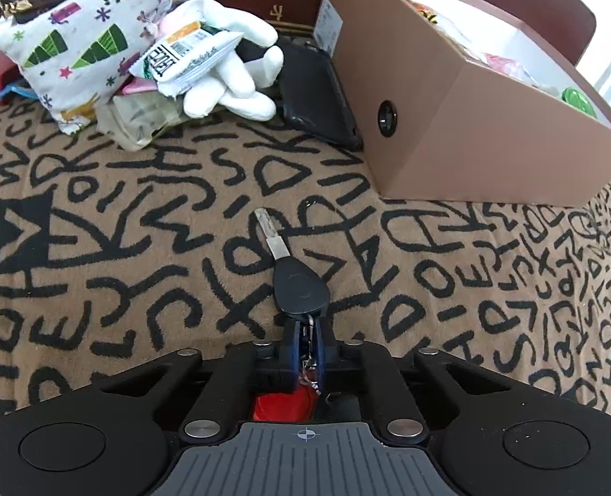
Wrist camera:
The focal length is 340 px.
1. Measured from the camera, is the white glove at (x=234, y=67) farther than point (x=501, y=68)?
No
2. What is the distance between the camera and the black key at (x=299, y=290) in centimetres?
17
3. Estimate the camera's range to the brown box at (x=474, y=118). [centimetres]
18
